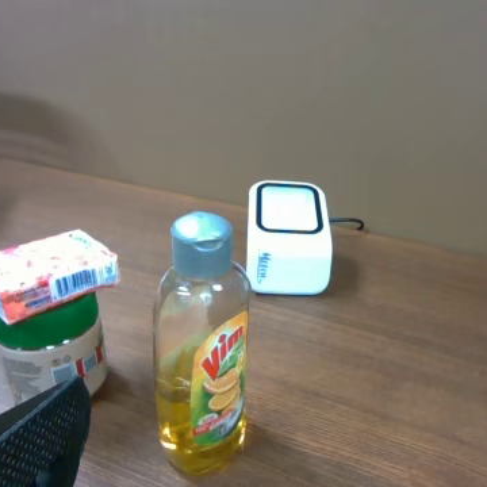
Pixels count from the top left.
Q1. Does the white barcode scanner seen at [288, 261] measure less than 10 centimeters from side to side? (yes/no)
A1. Yes

